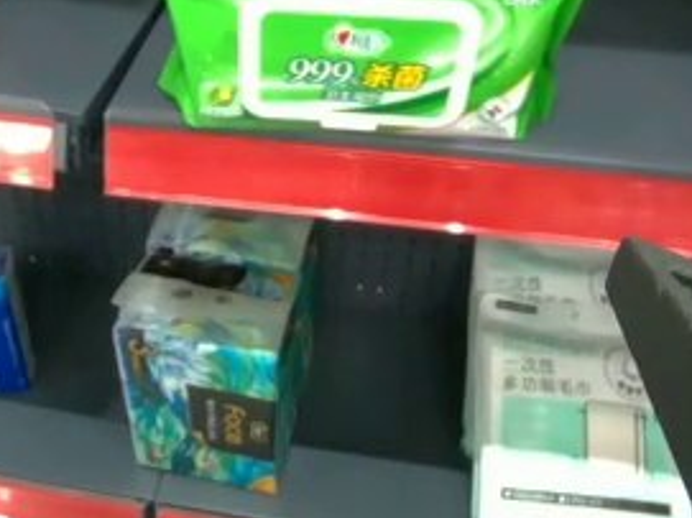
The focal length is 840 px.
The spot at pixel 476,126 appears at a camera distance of 46.3 centimeters.
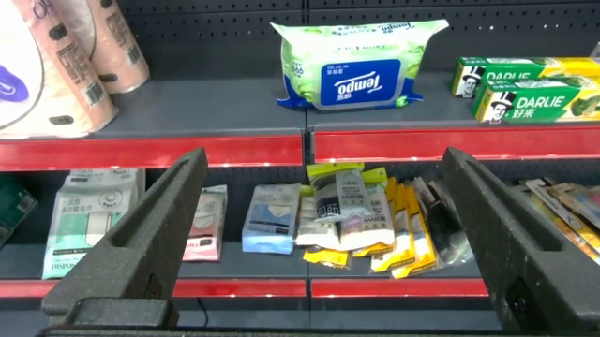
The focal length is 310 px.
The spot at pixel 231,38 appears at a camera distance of 60.2 centimeters.
